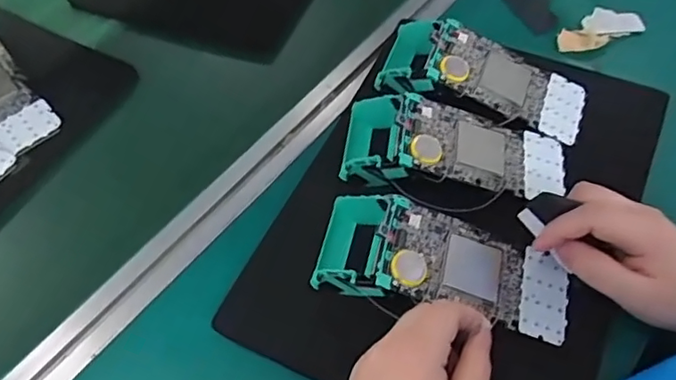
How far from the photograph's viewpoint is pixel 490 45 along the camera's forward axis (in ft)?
1.62

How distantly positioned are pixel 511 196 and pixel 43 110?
423 mm

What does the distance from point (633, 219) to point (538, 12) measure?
0.30 m

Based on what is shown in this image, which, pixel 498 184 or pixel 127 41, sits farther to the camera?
pixel 127 41

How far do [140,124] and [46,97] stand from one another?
8.7cm

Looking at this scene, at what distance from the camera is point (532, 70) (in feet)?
1.60

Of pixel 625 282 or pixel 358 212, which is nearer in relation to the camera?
pixel 625 282

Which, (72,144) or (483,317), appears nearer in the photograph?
(483,317)

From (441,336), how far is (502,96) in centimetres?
22.2

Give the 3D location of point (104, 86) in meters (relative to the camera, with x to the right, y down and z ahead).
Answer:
(-0.226, -0.100, 0.556)

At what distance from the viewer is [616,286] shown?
35.4 centimetres

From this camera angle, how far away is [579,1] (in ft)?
1.93

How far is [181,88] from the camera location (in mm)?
568

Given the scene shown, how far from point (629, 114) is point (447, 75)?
163 millimetres

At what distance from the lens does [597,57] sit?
0.53 meters

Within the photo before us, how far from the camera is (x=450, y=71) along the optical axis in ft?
1.53

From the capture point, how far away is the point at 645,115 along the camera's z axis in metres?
0.48

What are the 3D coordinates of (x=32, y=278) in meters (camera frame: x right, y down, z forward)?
(-0.298, 0.087, 0.561)

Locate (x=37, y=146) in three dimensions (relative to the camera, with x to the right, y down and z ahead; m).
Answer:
(-0.273, -0.039, 0.520)

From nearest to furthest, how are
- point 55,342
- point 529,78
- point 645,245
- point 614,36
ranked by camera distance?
point 645,245 → point 55,342 → point 529,78 → point 614,36

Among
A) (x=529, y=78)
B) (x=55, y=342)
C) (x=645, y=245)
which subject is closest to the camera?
(x=645, y=245)

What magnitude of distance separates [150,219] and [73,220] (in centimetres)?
7.0

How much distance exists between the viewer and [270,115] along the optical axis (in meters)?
0.57
